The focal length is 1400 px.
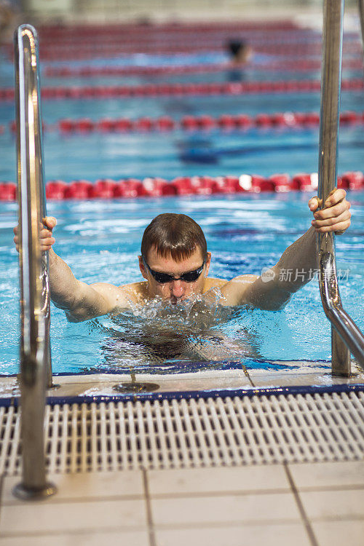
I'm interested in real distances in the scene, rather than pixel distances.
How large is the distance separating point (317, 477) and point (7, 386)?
1.26m

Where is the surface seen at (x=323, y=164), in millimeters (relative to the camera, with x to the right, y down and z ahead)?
(426, -328, 4215)

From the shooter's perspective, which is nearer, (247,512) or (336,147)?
(247,512)

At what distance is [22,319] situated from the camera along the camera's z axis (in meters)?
3.13

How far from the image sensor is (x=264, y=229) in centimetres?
1045

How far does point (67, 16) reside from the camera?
44351mm

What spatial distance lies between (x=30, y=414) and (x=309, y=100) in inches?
770

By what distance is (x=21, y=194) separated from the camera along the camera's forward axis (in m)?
3.31

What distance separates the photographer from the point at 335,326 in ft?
13.4

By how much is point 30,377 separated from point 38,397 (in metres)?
0.07

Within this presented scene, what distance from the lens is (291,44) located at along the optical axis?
116 feet

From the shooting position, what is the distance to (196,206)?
11399 millimetres

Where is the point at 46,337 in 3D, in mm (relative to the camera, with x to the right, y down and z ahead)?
(-362, 173, 3752)

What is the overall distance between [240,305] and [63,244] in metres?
3.79

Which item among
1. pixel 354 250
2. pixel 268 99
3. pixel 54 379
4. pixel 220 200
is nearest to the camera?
pixel 54 379

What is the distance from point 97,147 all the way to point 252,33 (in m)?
22.5

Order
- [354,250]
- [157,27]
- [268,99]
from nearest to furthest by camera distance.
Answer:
[354,250], [268,99], [157,27]

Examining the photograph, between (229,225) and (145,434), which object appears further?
(229,225)

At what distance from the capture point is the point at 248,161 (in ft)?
49.2

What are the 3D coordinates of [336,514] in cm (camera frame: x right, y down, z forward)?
(35, 55, 316)

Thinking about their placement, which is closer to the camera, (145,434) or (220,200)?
(145,434)

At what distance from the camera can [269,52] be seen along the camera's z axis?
111 ft

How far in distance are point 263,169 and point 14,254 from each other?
17.4 ft
